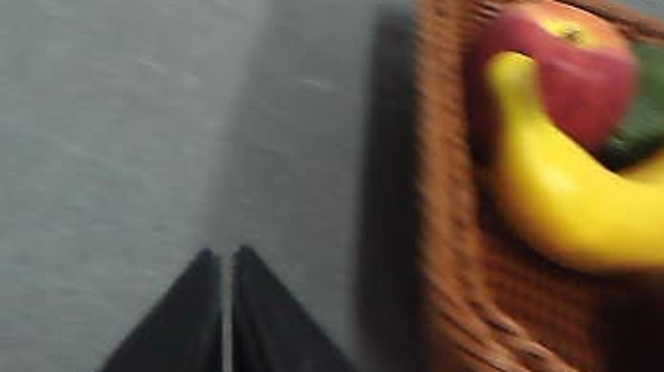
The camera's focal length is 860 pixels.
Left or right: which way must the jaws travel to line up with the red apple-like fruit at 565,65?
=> Right.
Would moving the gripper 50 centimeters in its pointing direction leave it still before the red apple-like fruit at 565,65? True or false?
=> False
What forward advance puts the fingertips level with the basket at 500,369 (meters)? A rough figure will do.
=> About 0.07 meters along the axis.
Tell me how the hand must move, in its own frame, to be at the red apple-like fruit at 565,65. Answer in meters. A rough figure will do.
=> Go 0.13 meters to the right, 0.05 meters down and 0.22 meters forward.
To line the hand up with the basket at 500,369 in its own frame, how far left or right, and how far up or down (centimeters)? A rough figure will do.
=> Aligning the claw with the basket at 500,369 in the gripper's frame takes 7 centimeters to the right and 7 centimeters down.
